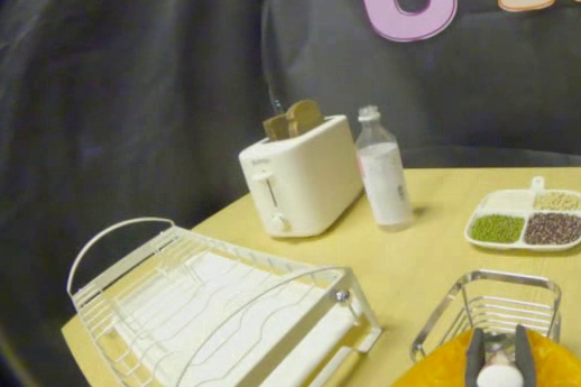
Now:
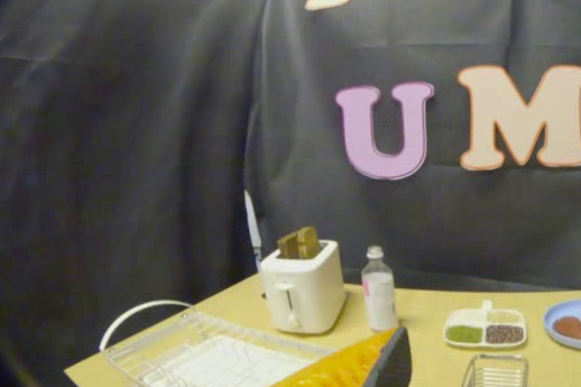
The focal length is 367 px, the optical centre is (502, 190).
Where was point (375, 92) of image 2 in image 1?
out of view
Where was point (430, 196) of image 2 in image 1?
[469, 54]
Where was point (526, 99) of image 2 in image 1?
out of view
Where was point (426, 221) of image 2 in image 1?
[468, 86]
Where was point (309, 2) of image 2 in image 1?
out of view
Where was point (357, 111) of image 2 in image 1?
out of view
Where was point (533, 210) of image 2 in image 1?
out of view
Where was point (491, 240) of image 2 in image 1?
[551, 103]
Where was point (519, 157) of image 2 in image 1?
out of view
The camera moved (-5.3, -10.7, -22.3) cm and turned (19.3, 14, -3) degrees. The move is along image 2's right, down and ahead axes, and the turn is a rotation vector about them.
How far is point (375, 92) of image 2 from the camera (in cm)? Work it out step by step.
In image 1: out of view, so can't triangulate
Estimated depth ≈ 101.0 cm
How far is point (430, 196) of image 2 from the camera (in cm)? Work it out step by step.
In image 1: (469, 54)
Lens distortion: too large to triangulate
Estimated depth ≈ 101.1 cm
